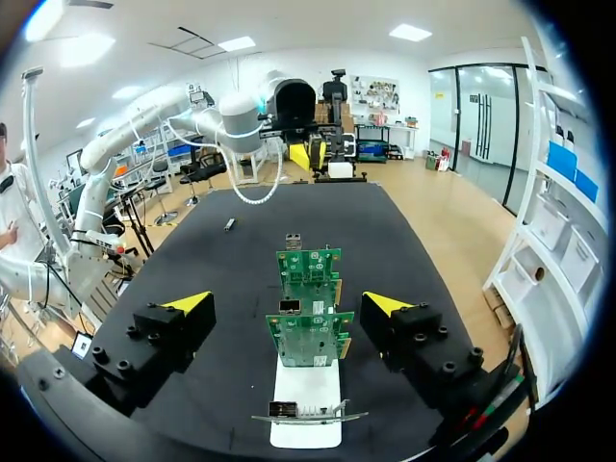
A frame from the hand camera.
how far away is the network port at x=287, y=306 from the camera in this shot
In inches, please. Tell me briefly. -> Depth: 5.4 inches.
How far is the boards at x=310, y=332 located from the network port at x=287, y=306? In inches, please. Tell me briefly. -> The distance is about 1.3 inches.
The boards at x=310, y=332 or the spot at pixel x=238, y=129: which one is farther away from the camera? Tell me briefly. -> The spot at pixel x=238, y=129 is the more distant one.
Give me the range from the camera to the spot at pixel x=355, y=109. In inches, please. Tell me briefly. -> About 139.2 inches.
